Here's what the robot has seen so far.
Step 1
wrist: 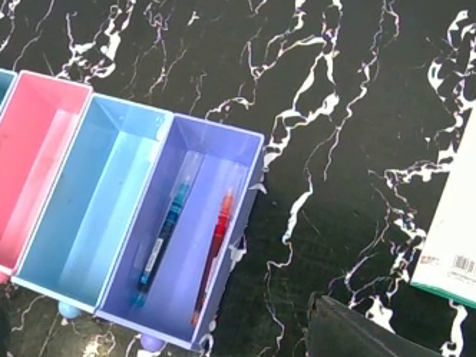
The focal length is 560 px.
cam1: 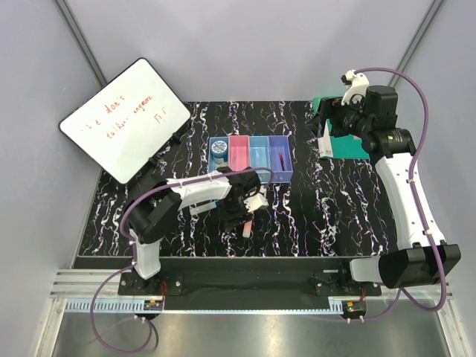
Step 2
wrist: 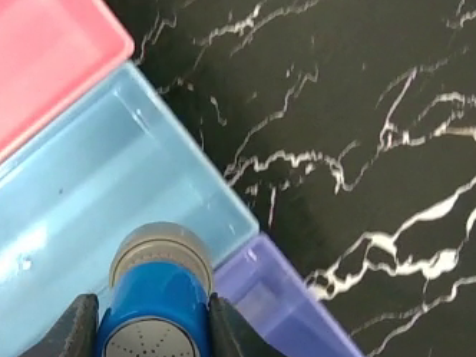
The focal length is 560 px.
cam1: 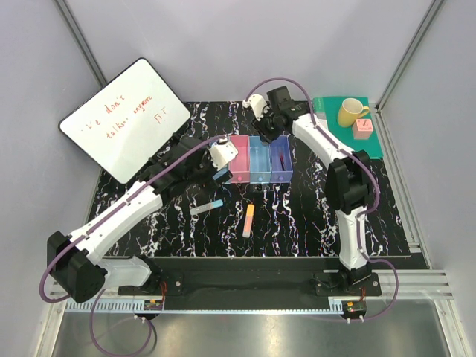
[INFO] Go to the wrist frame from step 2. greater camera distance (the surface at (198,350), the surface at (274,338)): The surface at (274,338).
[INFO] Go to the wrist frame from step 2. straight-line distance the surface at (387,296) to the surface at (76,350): 228 mm.
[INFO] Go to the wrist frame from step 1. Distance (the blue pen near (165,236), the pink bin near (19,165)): 155 mm.
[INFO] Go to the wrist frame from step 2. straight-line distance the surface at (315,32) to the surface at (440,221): 115 mm.
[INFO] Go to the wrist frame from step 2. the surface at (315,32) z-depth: 275 mm.
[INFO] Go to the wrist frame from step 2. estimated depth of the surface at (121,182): 251 mm.
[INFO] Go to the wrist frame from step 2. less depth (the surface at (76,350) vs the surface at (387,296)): The surface at (76,350).
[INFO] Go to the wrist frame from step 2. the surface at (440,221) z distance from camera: 302 mm.
